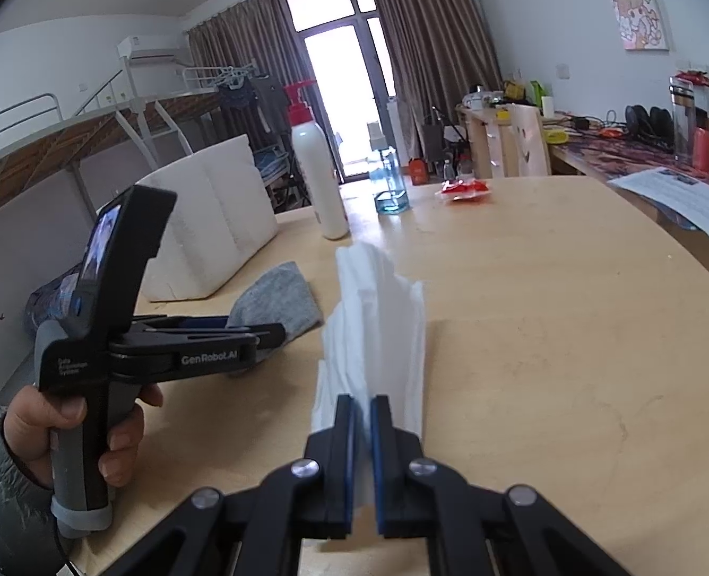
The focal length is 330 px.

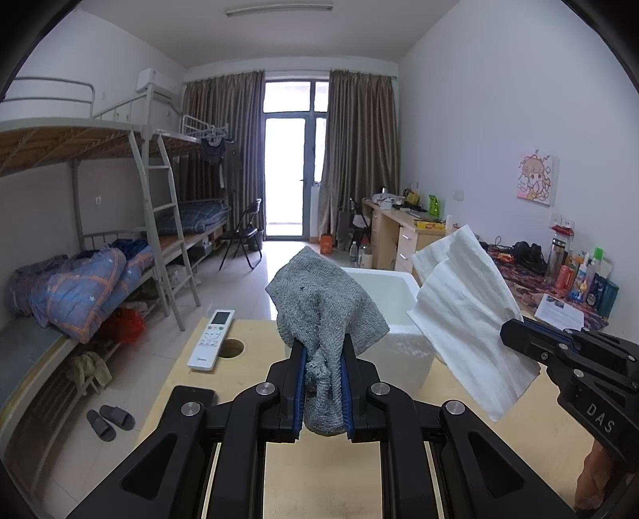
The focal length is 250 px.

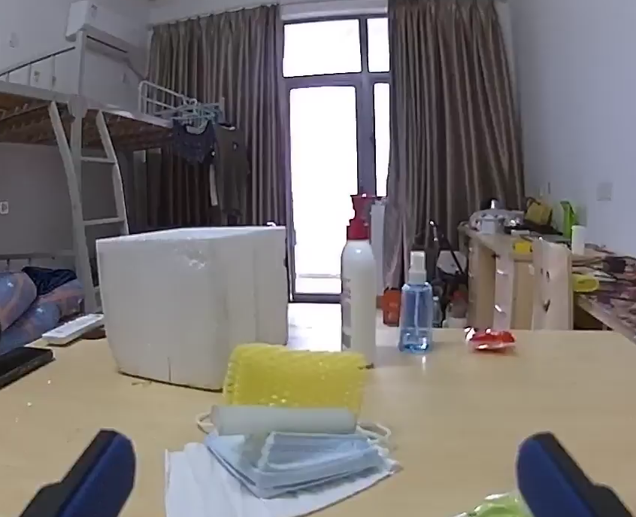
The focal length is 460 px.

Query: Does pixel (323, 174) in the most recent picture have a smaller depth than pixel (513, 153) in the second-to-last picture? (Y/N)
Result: N.
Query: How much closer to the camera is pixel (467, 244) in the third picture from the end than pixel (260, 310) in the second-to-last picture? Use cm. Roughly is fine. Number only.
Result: 162
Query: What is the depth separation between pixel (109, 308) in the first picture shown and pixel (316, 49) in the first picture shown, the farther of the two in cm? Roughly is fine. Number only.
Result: 286
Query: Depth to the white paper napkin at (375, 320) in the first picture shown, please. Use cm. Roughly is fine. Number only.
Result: 13
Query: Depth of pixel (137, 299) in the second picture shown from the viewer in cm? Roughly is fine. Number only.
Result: 171
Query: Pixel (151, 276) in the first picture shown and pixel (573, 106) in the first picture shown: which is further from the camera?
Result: pixel (573, 106) in the first picture shown
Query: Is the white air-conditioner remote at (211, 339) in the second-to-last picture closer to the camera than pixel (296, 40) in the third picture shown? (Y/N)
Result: Y.
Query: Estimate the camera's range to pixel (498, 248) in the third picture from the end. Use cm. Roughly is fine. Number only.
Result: 29
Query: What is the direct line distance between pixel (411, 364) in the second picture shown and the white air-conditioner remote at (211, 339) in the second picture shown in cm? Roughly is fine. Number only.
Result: 35
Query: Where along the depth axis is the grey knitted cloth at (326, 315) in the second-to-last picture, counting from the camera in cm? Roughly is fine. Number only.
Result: 12
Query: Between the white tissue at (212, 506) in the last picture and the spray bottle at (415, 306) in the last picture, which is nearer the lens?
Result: white tissue
